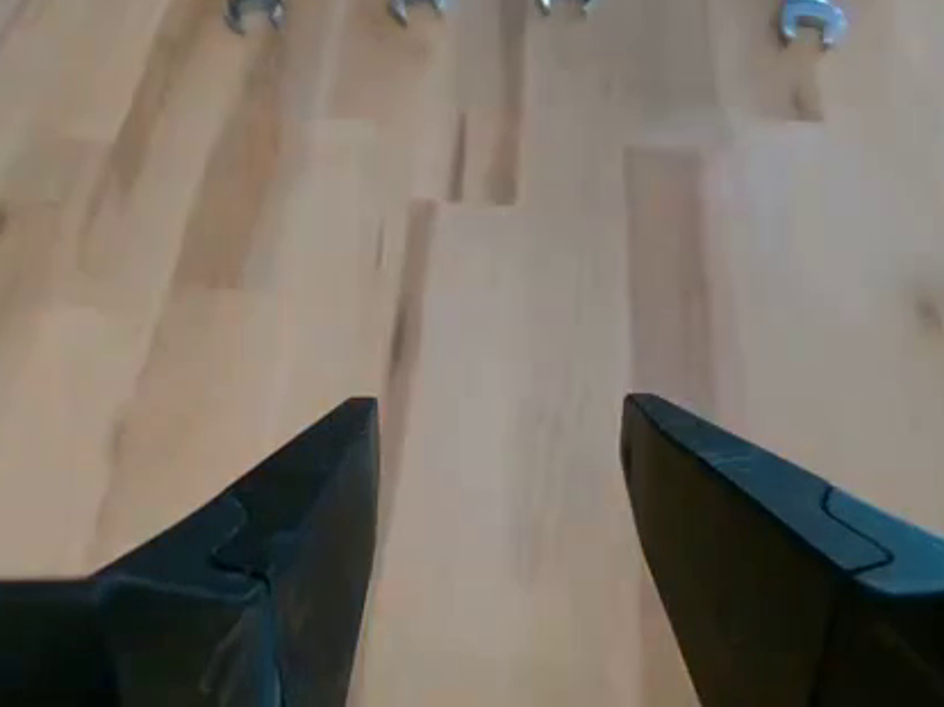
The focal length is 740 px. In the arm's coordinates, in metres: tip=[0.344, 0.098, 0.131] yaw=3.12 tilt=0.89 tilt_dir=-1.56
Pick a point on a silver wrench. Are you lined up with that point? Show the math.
Silver wrench: pixel (810, 10)
Where the gripper would land if lowered vertically: (488, 585)
Error right in the image ~ 0.160 m
Error up in the image ~ 0.253 m
Image right, in the arm's axes = (cos(yaw), sin(yaw)) = (cos(3.12), sin(3.12)) = (-1.000, 0.022)
Image up, in the arm's axes = (-sin(yaw), cos(yaw)) = (-0.022, -1.000)
Move = error right * image right + error up * image up = 0.160 * (-1.000, 0.022) + 0.253 * (-0.022, -1.000) = (-0.166, -0.249) m
Target = tip + move = (0.344, 0.098) + (-0.166, -0.249) = (0.178, -0.151) m
Distance to move = sqrt((-0.166)**2 + (-0.249)**2) = 0.299 m
Lined up (within 0.02 m)? 0.299 >= 0.02, so no
